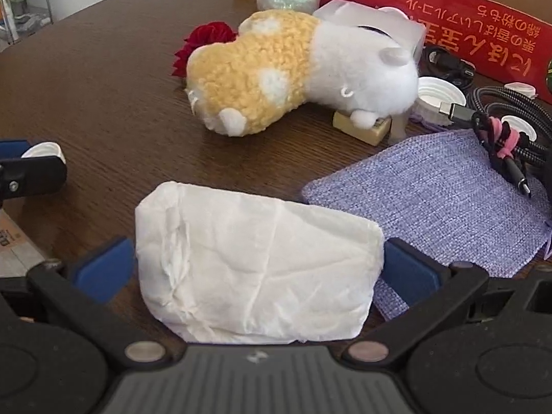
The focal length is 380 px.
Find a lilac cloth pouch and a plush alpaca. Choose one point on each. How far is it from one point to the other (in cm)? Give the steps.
Lilac cloth pouch: pixel (432, 191), depth ≈ 17.8 cm
Plush alpaca: pixel (287, 59), depth ≈ 20.9 cm
Offset in the image plane ≈ 10.2 cm
Depth offset = 20.9 - 17.8 = 3.1 cm
Distance = √(offset in the image plane² + depth offset²) = √(10.2² + 3.1²) = 10.7 cm
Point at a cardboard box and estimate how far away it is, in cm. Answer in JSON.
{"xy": [517, 29], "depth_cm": 25.1}
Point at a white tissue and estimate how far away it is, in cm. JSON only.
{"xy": [231, 267], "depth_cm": 14.3}
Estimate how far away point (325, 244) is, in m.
0.141
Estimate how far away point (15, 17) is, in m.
1.478
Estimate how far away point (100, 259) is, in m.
0.102
